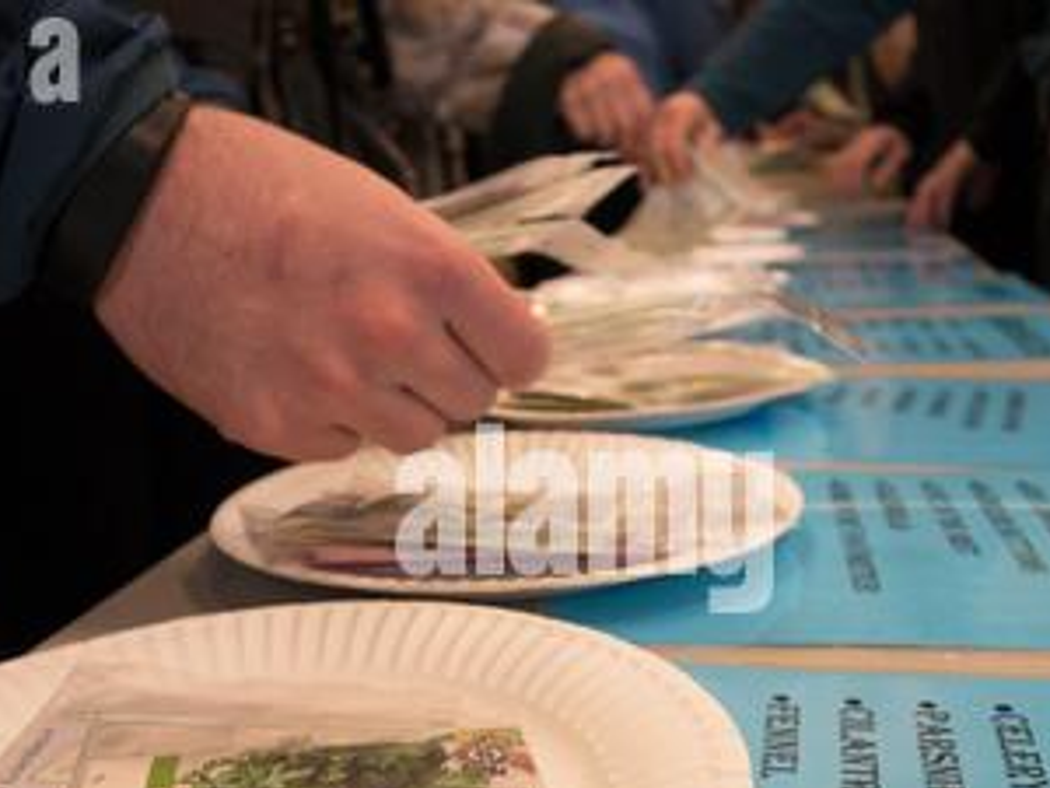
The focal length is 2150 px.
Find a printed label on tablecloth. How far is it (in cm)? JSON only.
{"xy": [971, 425], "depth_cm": 90.2}
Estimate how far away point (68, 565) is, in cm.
105.5
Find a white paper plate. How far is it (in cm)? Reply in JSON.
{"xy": [512, 446], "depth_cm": 83.7}
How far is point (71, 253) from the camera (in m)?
0.623
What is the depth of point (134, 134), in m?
0.617
